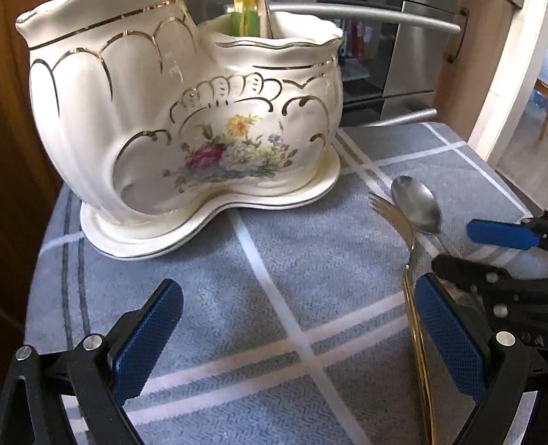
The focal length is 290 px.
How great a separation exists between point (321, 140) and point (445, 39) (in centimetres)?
58.3

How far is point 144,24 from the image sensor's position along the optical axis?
79mm

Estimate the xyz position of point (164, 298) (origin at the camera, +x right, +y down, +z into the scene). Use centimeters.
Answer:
(-4.1, 2.9, 10.0)

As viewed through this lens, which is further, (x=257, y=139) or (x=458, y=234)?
(x=458, y=234)

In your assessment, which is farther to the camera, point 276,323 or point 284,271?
point 284,271

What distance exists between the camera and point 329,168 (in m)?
0.20

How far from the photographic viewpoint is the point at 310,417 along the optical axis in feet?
0.38

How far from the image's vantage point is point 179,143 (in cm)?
11.7

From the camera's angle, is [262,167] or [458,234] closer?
[262,167]

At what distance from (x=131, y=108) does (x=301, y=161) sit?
0.09 m

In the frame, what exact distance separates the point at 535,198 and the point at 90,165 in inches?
62.89

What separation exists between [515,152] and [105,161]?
6.264 feet

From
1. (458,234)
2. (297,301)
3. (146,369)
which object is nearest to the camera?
(146,369)

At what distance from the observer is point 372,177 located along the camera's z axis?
22.6 cm

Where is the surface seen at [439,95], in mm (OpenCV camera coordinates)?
(429, -327, 610)

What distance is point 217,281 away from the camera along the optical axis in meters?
0.16

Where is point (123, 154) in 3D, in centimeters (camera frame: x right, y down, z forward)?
(-6.1, -2.6, 10.2)

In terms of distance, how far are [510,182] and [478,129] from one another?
17.14 inches

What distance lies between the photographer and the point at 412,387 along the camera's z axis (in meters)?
0.12

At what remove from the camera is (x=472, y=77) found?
62.7cm

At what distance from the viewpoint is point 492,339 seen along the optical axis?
0.06m

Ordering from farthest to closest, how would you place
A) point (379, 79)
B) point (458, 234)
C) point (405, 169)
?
point (379, 79) > point (405, 169) > point (458, 234)

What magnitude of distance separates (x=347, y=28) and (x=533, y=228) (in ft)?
1.25
